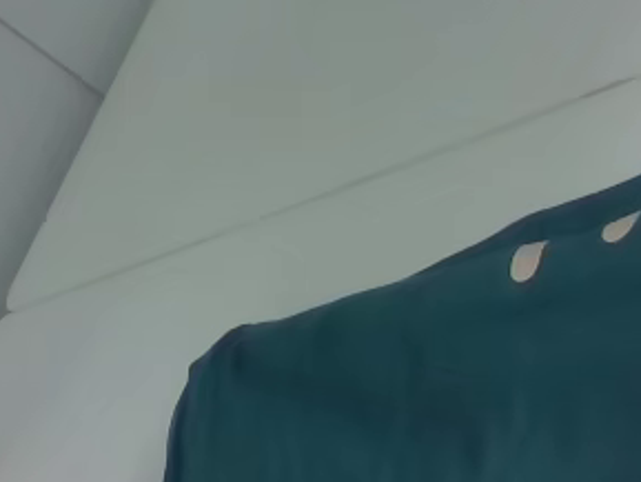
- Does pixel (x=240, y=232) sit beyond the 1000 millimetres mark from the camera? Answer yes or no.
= no
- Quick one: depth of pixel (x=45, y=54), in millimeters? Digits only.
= 1053
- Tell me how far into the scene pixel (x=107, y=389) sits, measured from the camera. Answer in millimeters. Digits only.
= 728
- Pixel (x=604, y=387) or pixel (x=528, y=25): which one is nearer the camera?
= pixel (x=604, y=387)
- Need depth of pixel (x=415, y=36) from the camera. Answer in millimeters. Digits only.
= 684
